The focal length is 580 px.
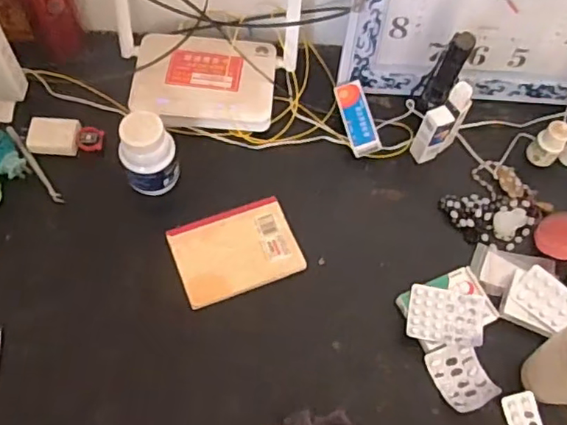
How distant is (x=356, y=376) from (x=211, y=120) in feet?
1.243

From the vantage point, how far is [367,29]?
30.20 inches

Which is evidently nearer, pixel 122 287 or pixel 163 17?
pixel 122 287

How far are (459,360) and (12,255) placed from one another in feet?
1.819

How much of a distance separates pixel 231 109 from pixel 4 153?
0.976ft

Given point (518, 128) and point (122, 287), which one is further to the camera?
point (518, 128)

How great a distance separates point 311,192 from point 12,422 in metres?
0.455

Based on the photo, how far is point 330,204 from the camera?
0.791 m

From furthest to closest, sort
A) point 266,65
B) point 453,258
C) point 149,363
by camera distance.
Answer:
point 266,65 > point 453,258 > point 149,363

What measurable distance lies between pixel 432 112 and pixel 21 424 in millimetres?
605

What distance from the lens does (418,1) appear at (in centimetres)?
75.3

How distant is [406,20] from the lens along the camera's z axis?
772 millimetres

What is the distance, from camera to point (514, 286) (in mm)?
708

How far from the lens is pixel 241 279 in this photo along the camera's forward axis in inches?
27.80

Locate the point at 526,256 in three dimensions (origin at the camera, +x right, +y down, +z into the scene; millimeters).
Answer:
(307, 55, 732)

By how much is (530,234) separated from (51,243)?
612 mm

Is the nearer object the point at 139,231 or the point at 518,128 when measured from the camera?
the point at 139,231

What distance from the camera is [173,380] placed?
26.09 inches

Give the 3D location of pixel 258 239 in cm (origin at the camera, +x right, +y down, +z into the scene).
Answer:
(-3.2, 3.4, 72.8)

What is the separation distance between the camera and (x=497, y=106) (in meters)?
0.856

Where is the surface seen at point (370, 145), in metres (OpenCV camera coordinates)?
(0.115, -0.089, 0.771)

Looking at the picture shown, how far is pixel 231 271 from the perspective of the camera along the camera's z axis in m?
0.709

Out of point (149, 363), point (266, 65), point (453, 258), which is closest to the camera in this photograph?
point (149, 363)
